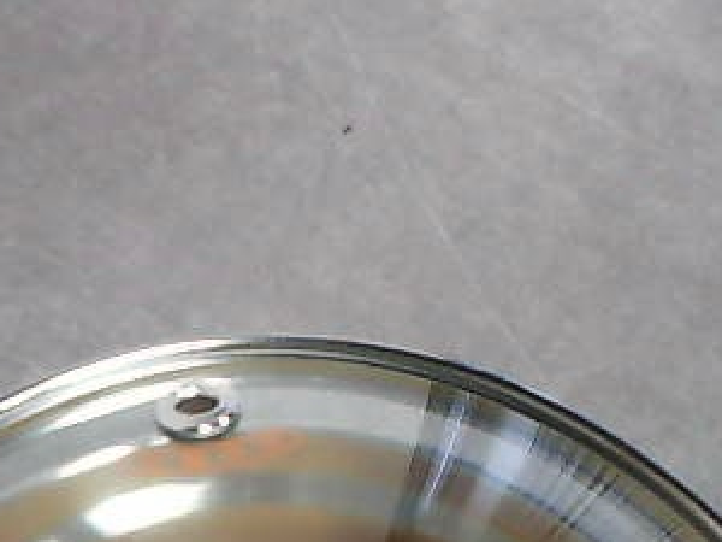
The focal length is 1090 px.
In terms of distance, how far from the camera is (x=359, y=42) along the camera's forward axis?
1.759 ft

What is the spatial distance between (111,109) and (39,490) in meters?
0.353

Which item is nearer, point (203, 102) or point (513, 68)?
point (203, 102)

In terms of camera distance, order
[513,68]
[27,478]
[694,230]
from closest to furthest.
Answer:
1. [27,478]
2. [694,230]
3. [513,68]

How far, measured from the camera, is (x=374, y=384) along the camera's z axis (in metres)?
0.176

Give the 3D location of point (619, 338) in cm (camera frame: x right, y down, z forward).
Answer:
(9.7, 2.6, 41.6)

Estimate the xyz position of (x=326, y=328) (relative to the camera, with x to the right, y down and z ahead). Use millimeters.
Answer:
(-13, 22, 409)

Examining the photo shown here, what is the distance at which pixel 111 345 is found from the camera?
395 millimetres

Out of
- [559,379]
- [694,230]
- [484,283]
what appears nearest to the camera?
[559,379]

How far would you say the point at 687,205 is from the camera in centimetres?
46.9

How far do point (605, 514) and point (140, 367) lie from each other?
0.245 feet

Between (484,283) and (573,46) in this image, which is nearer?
(484,283)

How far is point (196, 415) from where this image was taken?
167 millimetres

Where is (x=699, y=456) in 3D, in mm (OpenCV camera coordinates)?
(116, 64, 381)

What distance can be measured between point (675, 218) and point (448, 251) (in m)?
0.097

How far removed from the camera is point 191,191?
0.456 meters

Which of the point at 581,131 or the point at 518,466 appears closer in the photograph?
the point at 518,466

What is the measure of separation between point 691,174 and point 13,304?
28.7cm

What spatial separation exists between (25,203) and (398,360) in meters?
0.303

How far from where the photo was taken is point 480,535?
0.162 meters

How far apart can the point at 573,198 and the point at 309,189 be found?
0.363ft

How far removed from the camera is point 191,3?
548 millimetres

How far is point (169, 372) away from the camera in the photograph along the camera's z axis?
17.2 cm
